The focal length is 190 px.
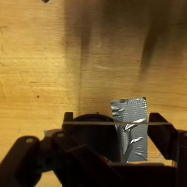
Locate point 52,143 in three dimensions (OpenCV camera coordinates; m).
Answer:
(-0.025, 0.031, 0.115)

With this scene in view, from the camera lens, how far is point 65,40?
23.9 centimetres

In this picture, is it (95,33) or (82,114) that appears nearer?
(95,33)

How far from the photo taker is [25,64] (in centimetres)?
25.7

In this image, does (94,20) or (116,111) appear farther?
(116,111)

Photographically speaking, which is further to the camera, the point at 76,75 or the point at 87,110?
the point at 87,110

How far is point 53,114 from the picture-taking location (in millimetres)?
297

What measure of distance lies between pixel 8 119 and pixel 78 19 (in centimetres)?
20.0

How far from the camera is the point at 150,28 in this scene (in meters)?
0.228

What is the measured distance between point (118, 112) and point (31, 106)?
0.134 meters

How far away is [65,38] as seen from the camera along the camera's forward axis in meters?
0.238

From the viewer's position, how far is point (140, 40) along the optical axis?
235mm

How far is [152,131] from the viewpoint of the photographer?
6.36 inches

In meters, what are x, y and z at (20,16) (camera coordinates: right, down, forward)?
(-0.089, -0.095, 0.226)

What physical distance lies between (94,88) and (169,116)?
0.117 metres

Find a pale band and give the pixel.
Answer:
(91, 123)

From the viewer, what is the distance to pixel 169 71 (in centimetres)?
25.3

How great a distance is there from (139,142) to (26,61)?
0.214m
